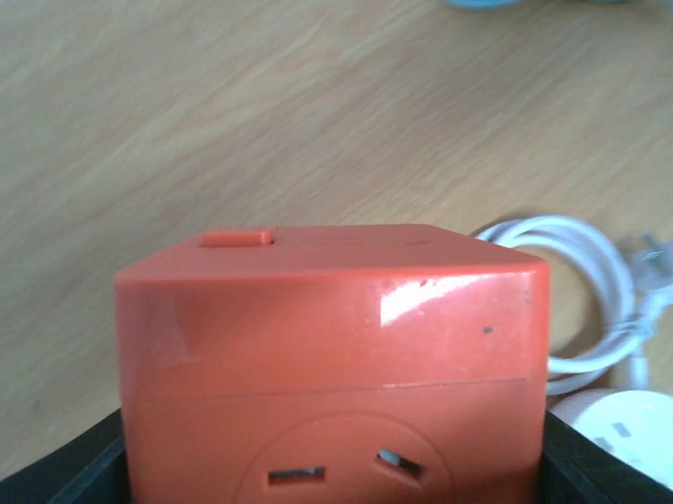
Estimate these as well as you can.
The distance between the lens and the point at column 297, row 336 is 51 millimetres.
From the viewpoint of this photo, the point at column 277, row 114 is 283 millimetres away.
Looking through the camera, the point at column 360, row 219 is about 261 millimetres away.
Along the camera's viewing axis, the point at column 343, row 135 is 280 millimetres out.
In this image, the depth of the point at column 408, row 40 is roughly 310 millimetres.
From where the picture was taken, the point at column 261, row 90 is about 288 millimetres away.
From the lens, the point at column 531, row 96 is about 300 millimetres away.
